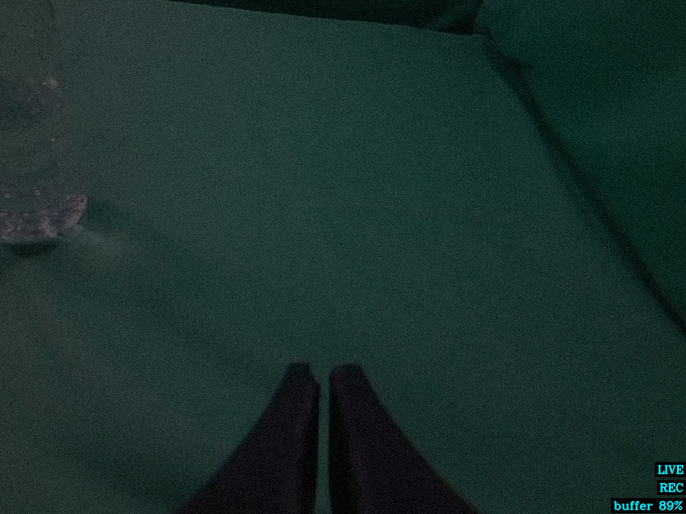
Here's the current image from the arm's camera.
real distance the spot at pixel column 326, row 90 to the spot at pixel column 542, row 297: 26cm
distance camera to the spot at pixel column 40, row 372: 27cm
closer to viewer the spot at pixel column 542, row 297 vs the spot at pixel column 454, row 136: the spot at pixel column 542, row 297
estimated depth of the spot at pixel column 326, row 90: 51cm
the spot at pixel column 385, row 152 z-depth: 45cm
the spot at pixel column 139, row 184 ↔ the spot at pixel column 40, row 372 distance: 15cm
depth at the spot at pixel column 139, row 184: 38cm
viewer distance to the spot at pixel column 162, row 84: 49cm
